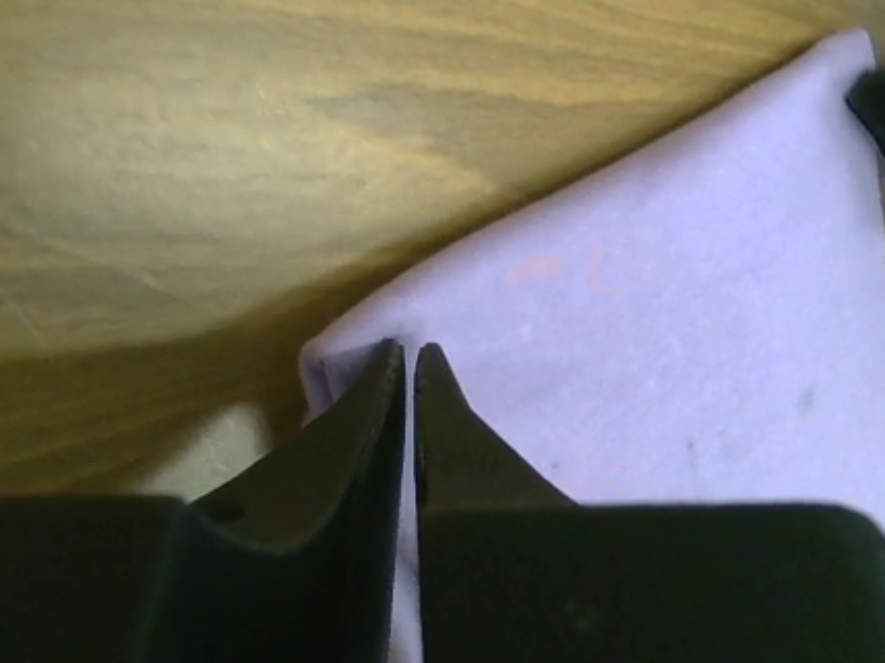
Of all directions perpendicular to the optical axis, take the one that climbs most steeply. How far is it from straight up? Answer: 46°
